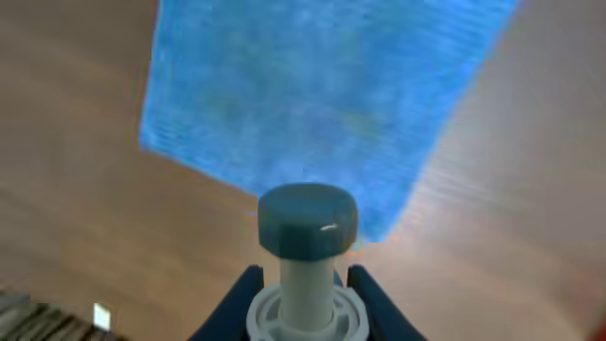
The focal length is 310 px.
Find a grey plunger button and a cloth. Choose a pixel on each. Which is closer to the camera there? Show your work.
Grey plunger button: pixel (308, 220), depth ≈ 6.9 cm
Cloth: pixel (322, 104), depth ≈ 30.5 cm
Comparison: 6.9 < 30.5
Closer to the camera: grey plunger button
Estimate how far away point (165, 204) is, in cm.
36.3
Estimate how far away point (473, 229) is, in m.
0.33
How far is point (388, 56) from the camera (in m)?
0.29
